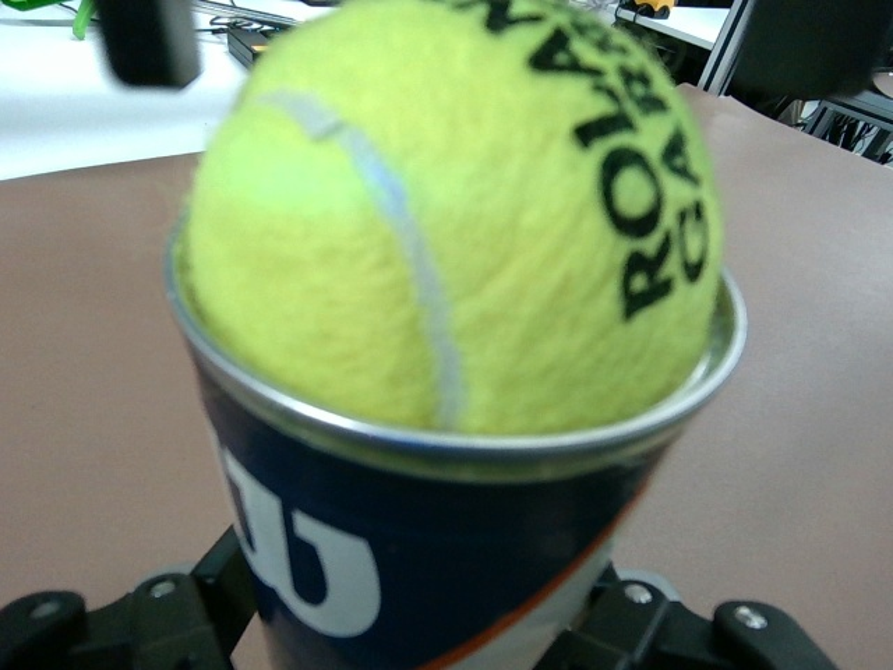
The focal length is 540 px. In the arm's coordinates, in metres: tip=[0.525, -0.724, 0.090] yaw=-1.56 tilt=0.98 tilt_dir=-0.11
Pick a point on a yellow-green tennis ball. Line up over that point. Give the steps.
Yellow-green tennis ball: at (454, 229)
Where the gripper would land: (389, 661)
Offset right in the image: about -0.010 m, after correcting for the viewing angle (in raw pixels, the point is right of the landing spot)
Offset up in the image: about -0.031 m, after correcting for the viewing angle (in raw pixels, the point is above the landing spot)
Image right, in the arm's axes = (cos(yaw), sin(yaw)) = (cos(-1.56), sin(-1.56)) = (0.011, -1.000)
Image up, in the arm's axes = (-sin(yaw), cos(yaw)) = (1.000, 0.011)
Move = offset right * image right + offset up * image up = -0.010 * (0.011, -1.000) + (-0.031) * (1.000, 0.011) = (-0.031, 0.010) m
New position = tip + move = (0.525, -0.724) + (-0.031, 0.010) = (0.494, -0.714) m
Distance to move = sqrt((-0.031)^2 + 0.010^2) = 0.033 m
Lined up already (within 0.02 m)? 0.033 >= 0.02, so no
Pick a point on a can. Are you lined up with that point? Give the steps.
Can: at (423, 550)
Where the gripper would land: (389, 661)
Offset right in the image: about -0.008 m, after correcting for the viewing angle (in raw pixels, the point is right of the landing spot)
Offset up in the image: about -0.049 m, after correcting for the viewing angle (in raw pixels, the point is above the landing spot)
Image right, in the arm's axes = (cos(yaw), sin(yaw)) = (cos(-1.56), sin(-1.56)) = (0.011, -1.000)
Image up, in the arm's axes = (-sin(yaw), cos(yaw)) = (1.000, 0.011)
Move = offset right * image right + offset up * image up = -0.008 * (0.011, -1.000) + (-0.049) * (1.000, 0.011) = (-0.049, 0.007) m
New position = tip + move = (0.525, -0.724) + (-0.049, 0.007) = (0.476, -0.717) m
Distance to move = sqrt((-0.049)^2 + 0.007^2) = 0.049 m
Lined up (within 0.02 m)? 0.049 >= 0.02, so no
